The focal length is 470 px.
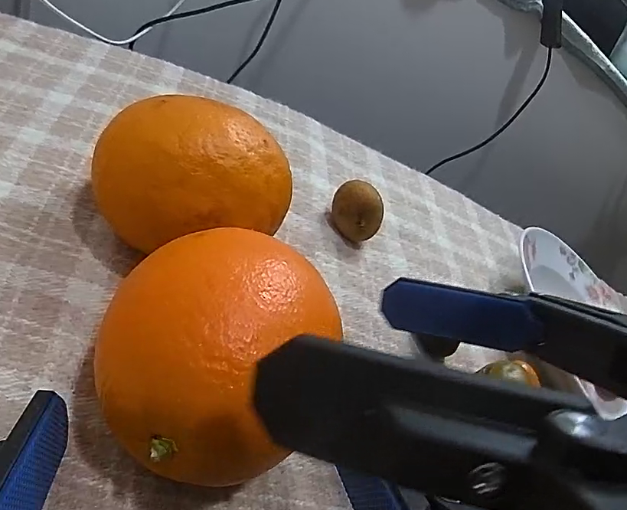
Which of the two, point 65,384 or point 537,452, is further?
point 65,384

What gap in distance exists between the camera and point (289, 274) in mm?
112

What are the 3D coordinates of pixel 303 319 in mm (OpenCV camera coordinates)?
(-2, 15, 107)

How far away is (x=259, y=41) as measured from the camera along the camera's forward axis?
429 millimetres

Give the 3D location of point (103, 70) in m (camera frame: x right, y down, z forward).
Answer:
(-0.114, -0.108, 0.235)

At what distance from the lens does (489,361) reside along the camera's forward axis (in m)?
0.24

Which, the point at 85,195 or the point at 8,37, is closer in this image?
the point at 85,195

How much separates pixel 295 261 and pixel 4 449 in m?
0.08

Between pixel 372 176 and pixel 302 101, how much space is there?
0.21 metres

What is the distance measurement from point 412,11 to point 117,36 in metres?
0.29

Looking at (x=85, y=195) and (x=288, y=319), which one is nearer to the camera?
(x=288, y=319)

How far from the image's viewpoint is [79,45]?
24.1 centimetres

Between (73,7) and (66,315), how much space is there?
38.4cm

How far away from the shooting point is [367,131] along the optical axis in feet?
1.68

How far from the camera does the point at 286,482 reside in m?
0.14

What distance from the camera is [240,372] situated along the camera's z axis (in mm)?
93

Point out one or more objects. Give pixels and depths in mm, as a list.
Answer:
- small kiwi (357, 209): 231 mm
- white floral plate (563, 275): 342 mm

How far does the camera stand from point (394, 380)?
0.07 metres
